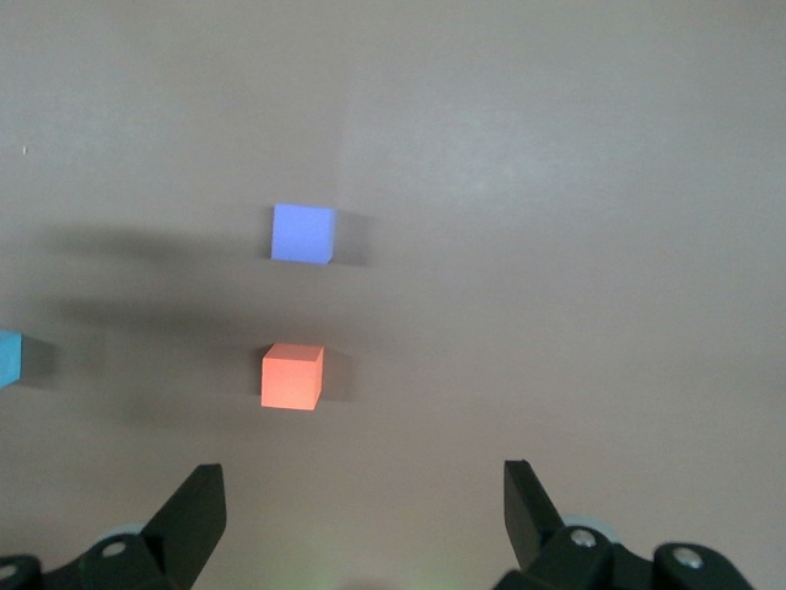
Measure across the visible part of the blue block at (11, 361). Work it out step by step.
True size ≈ 6.9 cm
Endpoints: (11, 332), (11, 384)
Apparent size = 384 - 332 = 52 px
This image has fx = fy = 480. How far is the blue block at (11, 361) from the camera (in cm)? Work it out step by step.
Depth = focal length * true size / apparent size = 480 * 6.9 / 52 = 63.7 cm
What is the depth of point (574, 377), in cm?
61.6
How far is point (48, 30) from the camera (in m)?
0.53
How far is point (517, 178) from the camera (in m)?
0.57
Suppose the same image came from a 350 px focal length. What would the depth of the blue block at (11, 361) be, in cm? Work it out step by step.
Depth = focal length * true size / apparent size = 350 * 6.9 / 52 = 46.4 cm
